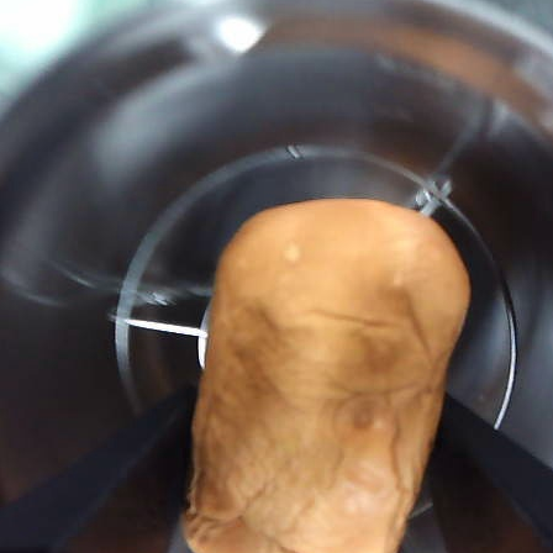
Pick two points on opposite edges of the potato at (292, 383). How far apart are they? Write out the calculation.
Real size ≈ 4.1 cm
Opposite edges: (204, 370), (442, 405)
Apparent size = √((442 - 204)² + (405 - 370)²) = 241 px
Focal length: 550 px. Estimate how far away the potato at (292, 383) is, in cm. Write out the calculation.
Distance = focal length × real size / apparent size = 550 × 4.1 / 241 = 9.4 cm
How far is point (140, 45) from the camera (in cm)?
14.4
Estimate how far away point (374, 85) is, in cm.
16.1
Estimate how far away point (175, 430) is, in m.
0.10
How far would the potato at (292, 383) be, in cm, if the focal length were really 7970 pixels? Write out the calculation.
Distance = focal length × real size / apparent size = 7970 × 4.1 / 241 = 135.6 cm
